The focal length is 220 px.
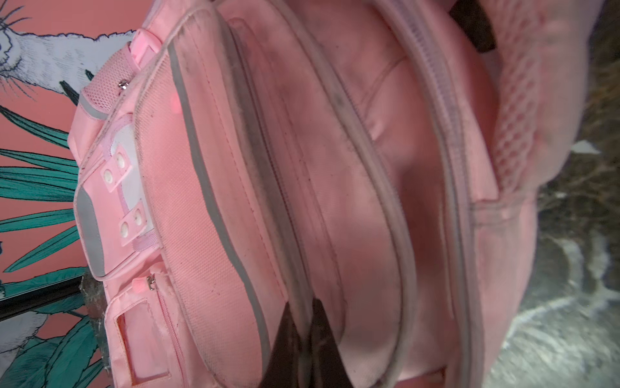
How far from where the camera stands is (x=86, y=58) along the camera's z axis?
0.841 ft

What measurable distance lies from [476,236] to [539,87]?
44mm

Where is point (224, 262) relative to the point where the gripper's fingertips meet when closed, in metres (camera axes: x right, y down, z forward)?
(-0.047, -0.009, 0.036)

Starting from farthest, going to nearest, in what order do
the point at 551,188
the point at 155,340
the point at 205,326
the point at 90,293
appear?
the point at 90,293
the point at 155,340
the point at 205,326
the point at 551,188

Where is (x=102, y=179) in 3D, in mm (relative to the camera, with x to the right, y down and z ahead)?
(-209, -7, 226)

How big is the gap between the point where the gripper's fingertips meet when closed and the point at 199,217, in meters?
0.081

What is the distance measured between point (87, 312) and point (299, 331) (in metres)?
0.737

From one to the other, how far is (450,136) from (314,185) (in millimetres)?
56

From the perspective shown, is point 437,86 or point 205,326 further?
point 205,326

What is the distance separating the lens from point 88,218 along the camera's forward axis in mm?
249

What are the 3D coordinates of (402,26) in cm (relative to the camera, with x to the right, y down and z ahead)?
(3.2, -4.8, 7.0)

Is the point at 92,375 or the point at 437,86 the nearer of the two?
the point at 437,86

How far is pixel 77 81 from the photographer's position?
0.267 m

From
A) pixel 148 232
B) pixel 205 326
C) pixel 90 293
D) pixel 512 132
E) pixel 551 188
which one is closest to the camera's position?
pixel 512 132

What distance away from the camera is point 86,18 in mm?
234

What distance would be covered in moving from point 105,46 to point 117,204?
0.603ft

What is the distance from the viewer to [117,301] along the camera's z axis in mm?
237

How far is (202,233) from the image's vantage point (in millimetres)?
134

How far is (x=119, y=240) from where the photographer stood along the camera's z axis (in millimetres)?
226

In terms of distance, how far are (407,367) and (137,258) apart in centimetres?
24.4

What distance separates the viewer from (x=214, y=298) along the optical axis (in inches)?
5.49

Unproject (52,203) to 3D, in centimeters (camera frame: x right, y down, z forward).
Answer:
(-42.1, 2.6, 36.3)

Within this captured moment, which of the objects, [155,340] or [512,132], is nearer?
[512,132]

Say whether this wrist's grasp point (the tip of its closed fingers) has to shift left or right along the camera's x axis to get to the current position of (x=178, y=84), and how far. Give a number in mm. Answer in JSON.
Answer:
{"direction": "left", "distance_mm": 71}

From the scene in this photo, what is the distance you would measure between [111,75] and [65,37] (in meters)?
0.101

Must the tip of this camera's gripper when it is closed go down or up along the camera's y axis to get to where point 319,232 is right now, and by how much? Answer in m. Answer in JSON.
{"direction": "up", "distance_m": 0.031}

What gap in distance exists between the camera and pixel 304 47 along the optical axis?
0.292 feet
